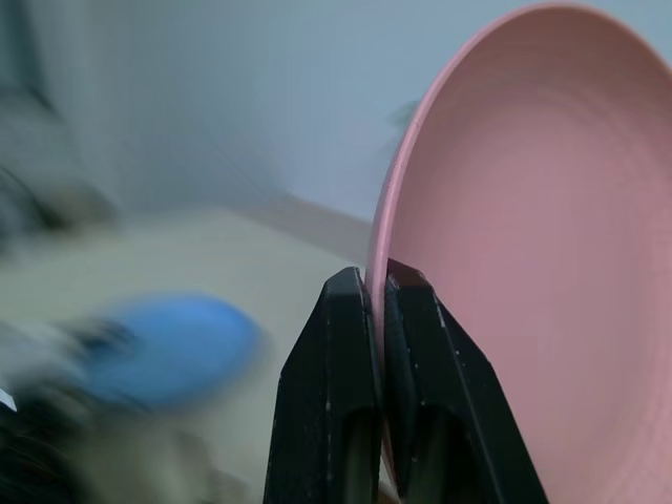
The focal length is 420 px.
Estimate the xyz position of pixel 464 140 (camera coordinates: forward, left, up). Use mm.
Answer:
(119, -39, 32)

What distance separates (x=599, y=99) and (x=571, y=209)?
4.0 centimetres

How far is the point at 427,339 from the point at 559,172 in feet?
0.36

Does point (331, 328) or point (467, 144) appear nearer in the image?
point (331, 328)

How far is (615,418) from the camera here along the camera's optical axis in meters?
0.15

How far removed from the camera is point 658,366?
0.543 feet

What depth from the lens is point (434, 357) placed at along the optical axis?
64 mm

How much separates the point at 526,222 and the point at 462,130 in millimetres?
42

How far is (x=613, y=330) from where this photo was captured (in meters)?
0.16

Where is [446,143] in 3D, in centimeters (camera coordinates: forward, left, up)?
(11.4, -3.2, 3.0)

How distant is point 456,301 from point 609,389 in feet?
0.28

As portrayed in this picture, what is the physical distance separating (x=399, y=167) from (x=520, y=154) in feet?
0.24

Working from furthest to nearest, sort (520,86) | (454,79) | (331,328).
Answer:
(520,86) > (454,79) > (331,328)

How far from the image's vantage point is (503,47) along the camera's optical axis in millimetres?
110

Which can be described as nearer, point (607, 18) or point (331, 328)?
point (331, 328)

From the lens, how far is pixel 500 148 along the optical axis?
13.0cm

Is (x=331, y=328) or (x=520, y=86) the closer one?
(x=331, y=328)

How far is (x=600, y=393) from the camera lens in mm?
153

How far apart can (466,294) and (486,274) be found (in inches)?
0.42

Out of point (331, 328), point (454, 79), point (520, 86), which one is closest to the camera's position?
point (331, 328)

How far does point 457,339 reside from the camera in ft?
0.22

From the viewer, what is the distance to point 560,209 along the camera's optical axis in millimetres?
146

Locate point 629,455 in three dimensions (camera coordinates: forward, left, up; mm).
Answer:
(151, -111, -75)
